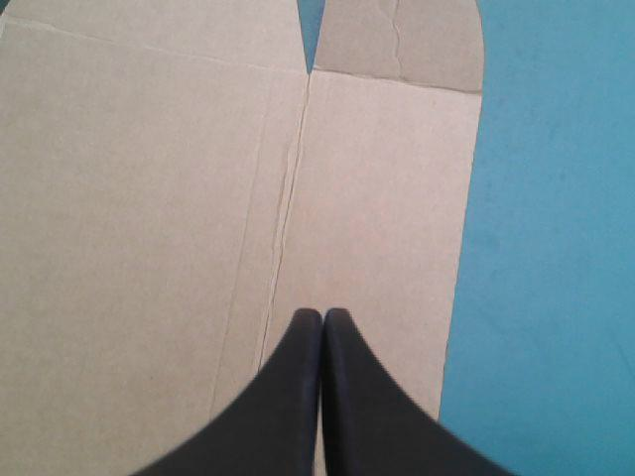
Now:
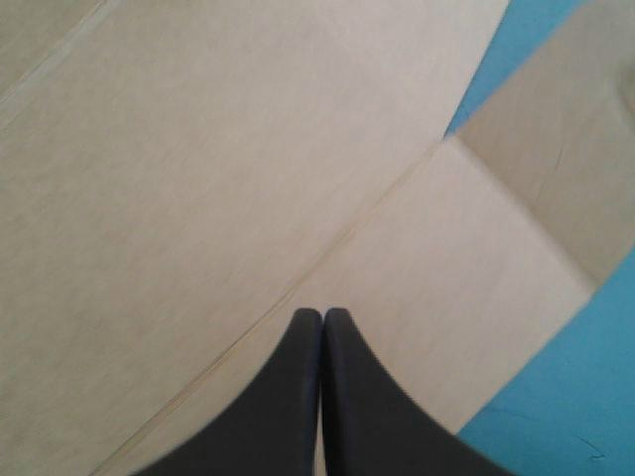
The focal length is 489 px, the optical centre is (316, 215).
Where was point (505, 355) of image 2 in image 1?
out of view
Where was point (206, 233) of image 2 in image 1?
[154, 418]
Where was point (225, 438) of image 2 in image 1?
on the gripper
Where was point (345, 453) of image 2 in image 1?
on the gripper
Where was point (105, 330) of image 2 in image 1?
out of view
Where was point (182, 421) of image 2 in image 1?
out of view
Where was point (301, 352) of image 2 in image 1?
on the gripper
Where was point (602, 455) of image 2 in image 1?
out of view
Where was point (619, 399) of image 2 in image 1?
out of view
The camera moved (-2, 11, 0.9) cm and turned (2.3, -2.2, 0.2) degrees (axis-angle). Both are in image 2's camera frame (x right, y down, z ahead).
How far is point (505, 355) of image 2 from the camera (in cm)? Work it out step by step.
Same point in image 1: out of view, so can't triangulate
Depth ≈ 23.7 cm
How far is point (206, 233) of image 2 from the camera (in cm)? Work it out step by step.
Same point in image 1: (154, 418)
Lens distortion: small
Without the rotation = (154, 418) rotated by (-2.3, 2.2, -0.2) degrees = (173, 439)
Disparity in y = 439 - 233 = 206 px
Pixels from centre = 439 - 215 = 224 px
Depth = (focal length · move down - pixels from centre · move ahead) / disparity = (489 · 11 - 224 · 0.9) / 206 = (5379 - 201.6) / 206 = 5177.4 / 206 = 25.1 cm
